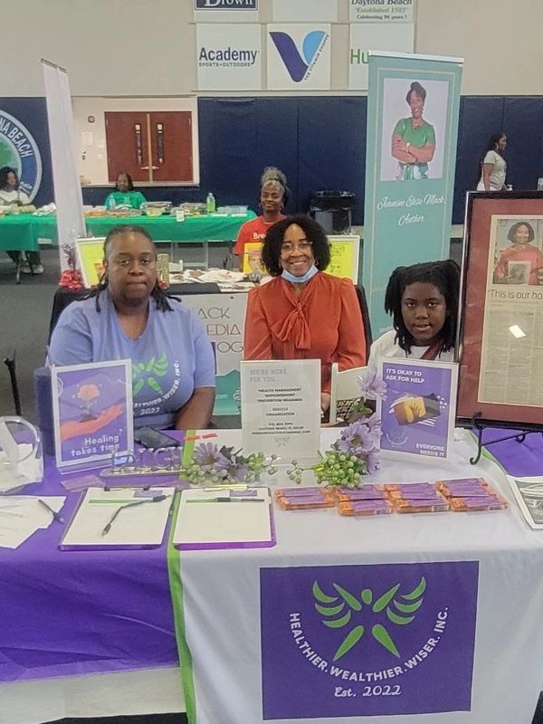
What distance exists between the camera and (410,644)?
1.27 metres

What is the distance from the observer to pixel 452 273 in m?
1.98

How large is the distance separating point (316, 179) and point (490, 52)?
8.55 ft

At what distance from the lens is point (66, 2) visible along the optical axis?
8.62 meters

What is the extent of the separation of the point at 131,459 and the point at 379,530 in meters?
0.59

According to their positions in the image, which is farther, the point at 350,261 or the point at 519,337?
the point at 350,261

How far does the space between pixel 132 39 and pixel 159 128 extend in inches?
41.9

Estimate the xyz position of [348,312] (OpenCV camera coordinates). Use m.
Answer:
(0.29, -0.18, 2.71)

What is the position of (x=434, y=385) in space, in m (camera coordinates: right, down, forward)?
(0.34, 0.05, 1.52)

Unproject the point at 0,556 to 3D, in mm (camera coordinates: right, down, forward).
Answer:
(-462, 331, 1245)

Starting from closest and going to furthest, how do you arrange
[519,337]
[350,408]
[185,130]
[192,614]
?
[192,614], [519,337], [350,408], [185,130]

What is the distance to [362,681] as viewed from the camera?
1272 mm

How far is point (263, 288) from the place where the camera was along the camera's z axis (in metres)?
2.77

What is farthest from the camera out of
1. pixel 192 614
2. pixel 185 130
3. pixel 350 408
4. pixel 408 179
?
pixel 185 130

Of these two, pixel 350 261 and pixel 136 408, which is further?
pixel 350 261

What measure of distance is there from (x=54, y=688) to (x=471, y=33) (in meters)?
9.33

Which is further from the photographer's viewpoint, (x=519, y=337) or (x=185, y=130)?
(x=185, y=130)

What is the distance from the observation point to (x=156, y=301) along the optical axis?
2188 millimetres

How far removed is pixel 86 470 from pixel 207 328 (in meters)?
2.30

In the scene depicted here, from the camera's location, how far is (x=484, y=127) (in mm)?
9156

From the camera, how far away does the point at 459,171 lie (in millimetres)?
9320

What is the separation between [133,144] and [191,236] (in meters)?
2.92

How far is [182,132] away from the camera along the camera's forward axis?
9.23 m
